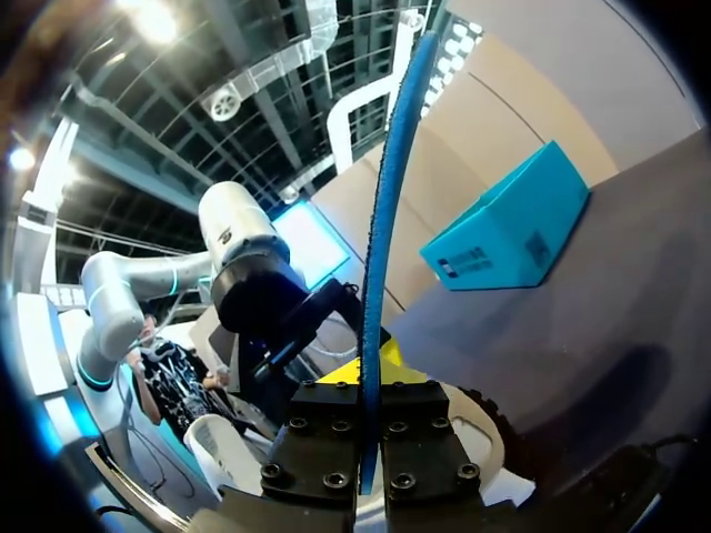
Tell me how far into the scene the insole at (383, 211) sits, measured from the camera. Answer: Maybe 73 mm.
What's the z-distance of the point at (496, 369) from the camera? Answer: Its depth is about 220 mm.
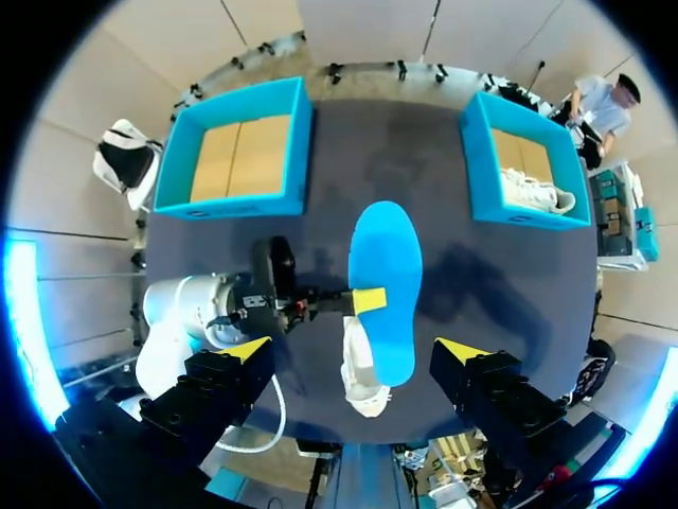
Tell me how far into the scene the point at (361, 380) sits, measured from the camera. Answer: Maybe 402 mm.
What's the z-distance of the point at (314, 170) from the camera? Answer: Its depth is about 499 mm.
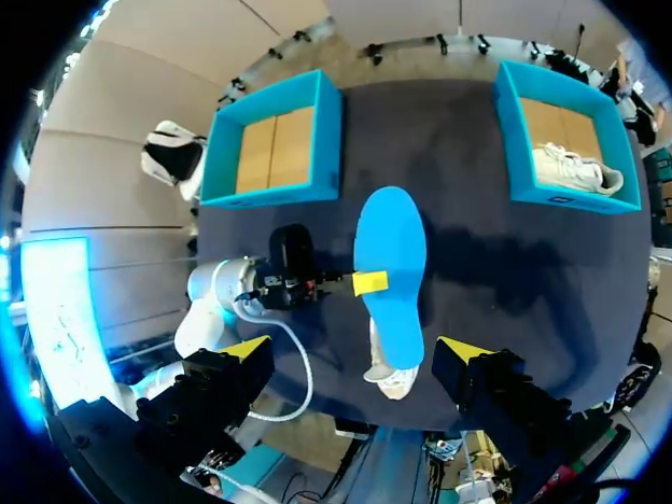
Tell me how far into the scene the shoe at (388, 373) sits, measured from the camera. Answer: Maybe 369 mm.
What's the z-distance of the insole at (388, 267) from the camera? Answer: Its depth is about 263 mm.
